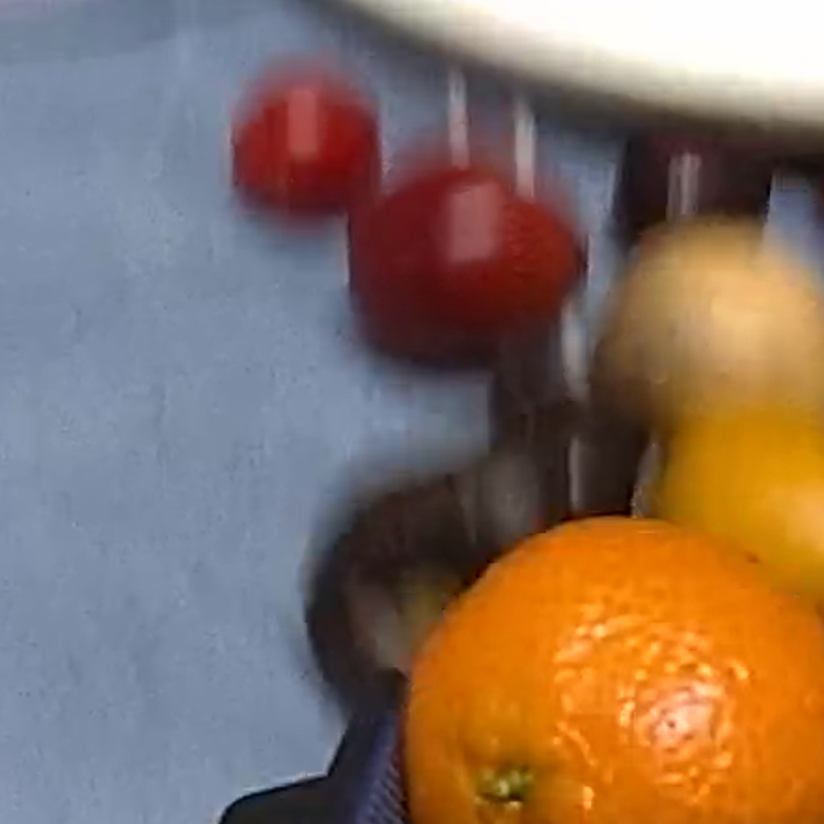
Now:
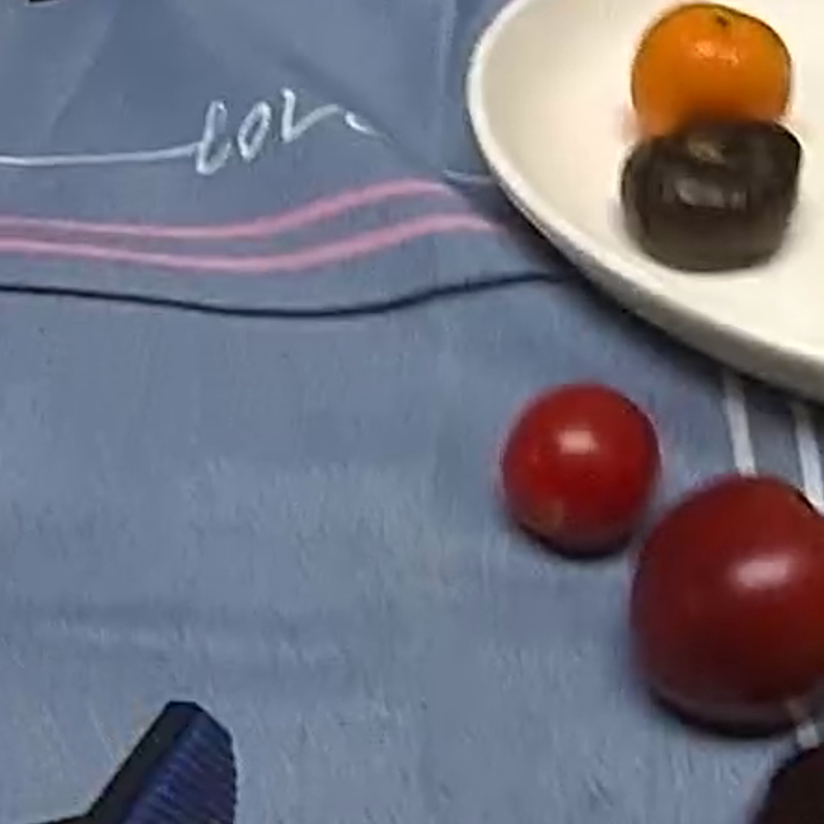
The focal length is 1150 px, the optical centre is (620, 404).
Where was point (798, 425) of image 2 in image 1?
[516, 111]
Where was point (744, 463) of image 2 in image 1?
[460, 143]
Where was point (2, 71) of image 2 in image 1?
out of view
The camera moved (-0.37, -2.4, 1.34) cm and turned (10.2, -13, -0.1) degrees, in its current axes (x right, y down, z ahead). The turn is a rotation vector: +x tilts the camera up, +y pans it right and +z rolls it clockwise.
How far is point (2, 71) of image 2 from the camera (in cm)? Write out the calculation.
In image 1: out of view, so can't triangulate
Depth ~ 36.2 cm
